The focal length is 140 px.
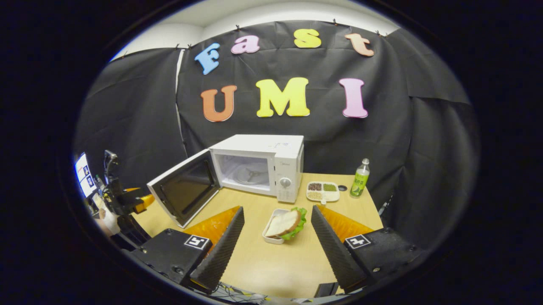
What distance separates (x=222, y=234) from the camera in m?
0.087

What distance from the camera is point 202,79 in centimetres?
87.1

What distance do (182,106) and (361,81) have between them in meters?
1.496

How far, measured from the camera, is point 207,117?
0.990m

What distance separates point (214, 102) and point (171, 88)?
52.9 cm

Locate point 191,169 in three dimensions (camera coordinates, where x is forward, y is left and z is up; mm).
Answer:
(525, 355, -67)

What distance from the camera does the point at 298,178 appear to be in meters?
0.557

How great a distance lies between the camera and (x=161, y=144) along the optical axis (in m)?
0.757

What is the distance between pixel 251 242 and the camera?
0.367m

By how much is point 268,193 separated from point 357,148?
62.3 centimetres

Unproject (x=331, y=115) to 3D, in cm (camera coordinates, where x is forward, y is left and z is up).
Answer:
(74.2, -35.9, 27.6)

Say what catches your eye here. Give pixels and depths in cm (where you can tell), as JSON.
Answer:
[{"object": "green bottle", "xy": [361, 177], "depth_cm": 47.6}, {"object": "microwave", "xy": [288, 169], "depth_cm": 48.9}, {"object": "wooden table", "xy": [276, 262]}, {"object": "sandwich", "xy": [284, 223], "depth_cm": 36.1}]

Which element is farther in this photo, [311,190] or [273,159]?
[311,190]

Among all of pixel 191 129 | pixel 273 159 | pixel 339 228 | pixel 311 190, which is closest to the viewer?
pixel 339 228

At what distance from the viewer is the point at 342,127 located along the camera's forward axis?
734 millimetres

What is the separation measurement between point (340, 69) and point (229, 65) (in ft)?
2.555

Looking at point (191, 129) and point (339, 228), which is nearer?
point (339, 228)

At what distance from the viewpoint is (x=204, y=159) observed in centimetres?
59.4
